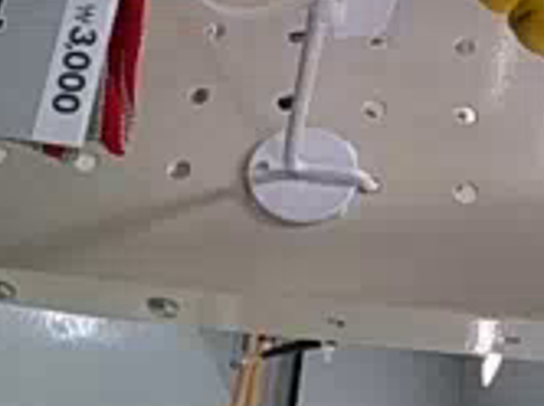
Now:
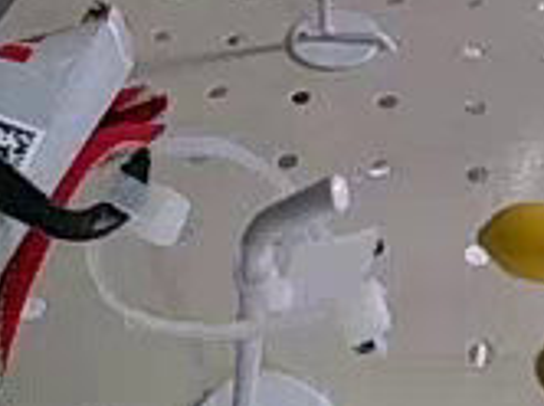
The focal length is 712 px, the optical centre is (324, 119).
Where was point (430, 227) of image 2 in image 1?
[427, 28]
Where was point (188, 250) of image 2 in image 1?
[233, 47]
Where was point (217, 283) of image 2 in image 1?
[259, 69]
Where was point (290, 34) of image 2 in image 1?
out of view
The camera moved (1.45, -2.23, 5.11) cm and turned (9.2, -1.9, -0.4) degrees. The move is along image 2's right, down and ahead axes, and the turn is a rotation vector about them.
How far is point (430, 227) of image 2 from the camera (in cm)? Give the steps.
Same point in image 1: (427, 28)
Lens distortion: small
Corrected for the turn = (427, 28) rotated by (-9.2, 1.9, 0.4) degrees = (451, 143)
Parallax in y = 143 - 227 = -84 px
Pixels from centre = 143 - 119 = 24 px
Depth = (focal length · move down - pixels from centre · move ahead) / parallax = (712 · (-2.23) - 24 · 5.11) / (-84) = (-1587.76 - 122.64) / (-84) = -1710.4 / (-84) = 20.4 cm
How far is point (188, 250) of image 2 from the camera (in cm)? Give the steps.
Same point in image 1: (233, 47)
Lens distortion: small
Corrected for the turn = (233, 47) rotated by (-9.2, 1.9, 0.4) degrees = (257, 161)
Parallax in y = 161 - 250 = -89 px
Pixels from centre = 161 - 119 = 42 px
Depth = (focal length · move down - pixels from centre · move ahead) / parallax = (712 · (-2.23) - 42 · 5.11) / (-89) = (-1587.76 - 214.62) / (-89) = -1802.38 / (-89) = 20.3 cm
